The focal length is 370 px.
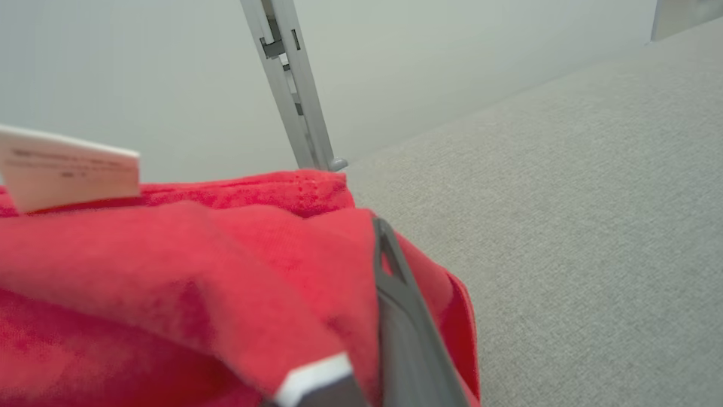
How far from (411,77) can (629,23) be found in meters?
0.46

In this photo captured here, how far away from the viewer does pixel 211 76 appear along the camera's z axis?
572mm

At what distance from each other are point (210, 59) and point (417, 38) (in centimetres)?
34.4

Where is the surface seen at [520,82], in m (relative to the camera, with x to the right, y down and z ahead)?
(0.309, -0.236, 0.722)

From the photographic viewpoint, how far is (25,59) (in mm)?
480

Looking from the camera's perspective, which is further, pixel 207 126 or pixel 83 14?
pixel 207 126

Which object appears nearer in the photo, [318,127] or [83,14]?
[83,14]

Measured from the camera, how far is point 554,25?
68.5 centimetres

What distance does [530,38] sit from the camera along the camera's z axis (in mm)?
686

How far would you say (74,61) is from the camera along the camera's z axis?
0.50 metres

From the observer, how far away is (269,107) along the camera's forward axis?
62.4 cm

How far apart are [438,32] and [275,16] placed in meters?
0.28

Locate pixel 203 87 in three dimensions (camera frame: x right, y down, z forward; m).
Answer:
(-0.251, -0.185, 0.576)

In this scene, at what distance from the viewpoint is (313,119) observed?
65.7 centimetres

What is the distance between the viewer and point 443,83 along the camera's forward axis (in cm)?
68.9

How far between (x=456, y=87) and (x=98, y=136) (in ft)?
2.01
